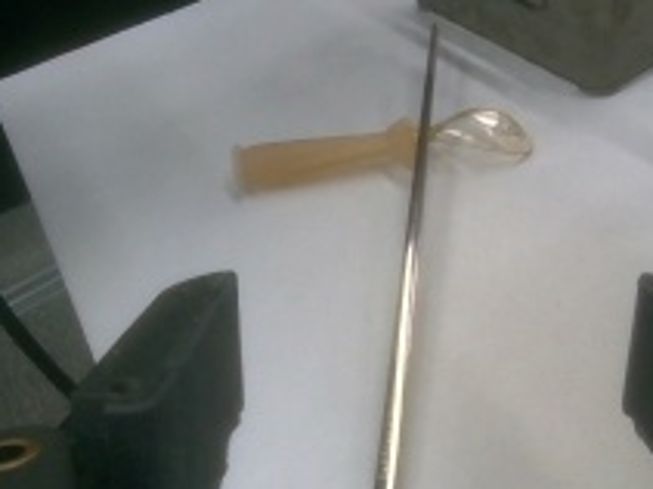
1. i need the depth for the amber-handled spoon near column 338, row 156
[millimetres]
293 mm
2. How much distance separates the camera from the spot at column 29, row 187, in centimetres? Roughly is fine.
35 cm
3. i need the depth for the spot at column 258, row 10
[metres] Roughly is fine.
0.44 m
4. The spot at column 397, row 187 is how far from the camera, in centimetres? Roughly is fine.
28 cm
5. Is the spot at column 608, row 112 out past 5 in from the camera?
Yes
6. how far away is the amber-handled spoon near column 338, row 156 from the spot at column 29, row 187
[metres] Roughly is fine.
0.16 m
